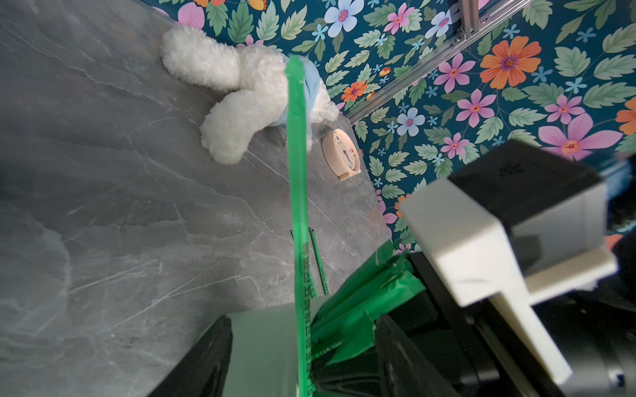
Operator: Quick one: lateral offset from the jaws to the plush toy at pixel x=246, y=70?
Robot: 3.6 inches to the left.
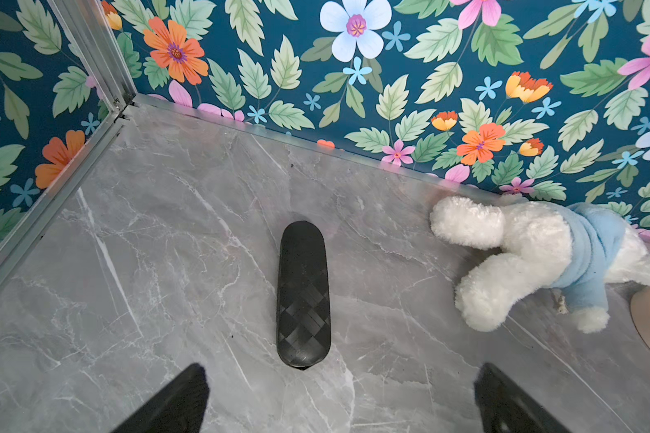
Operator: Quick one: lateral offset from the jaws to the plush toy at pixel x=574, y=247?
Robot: 11.7 inches to the right.
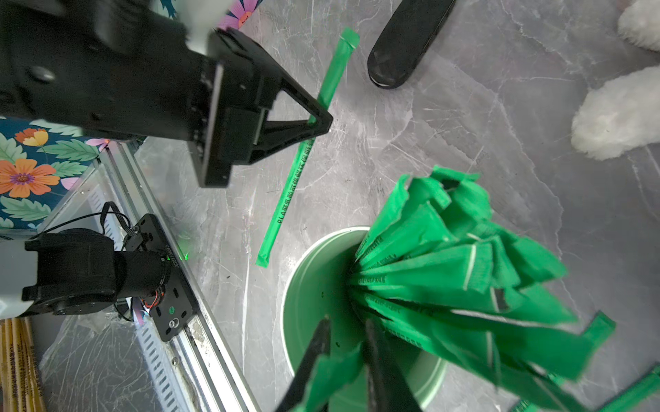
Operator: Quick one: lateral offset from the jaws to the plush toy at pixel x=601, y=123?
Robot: 9.3 inches to the right.
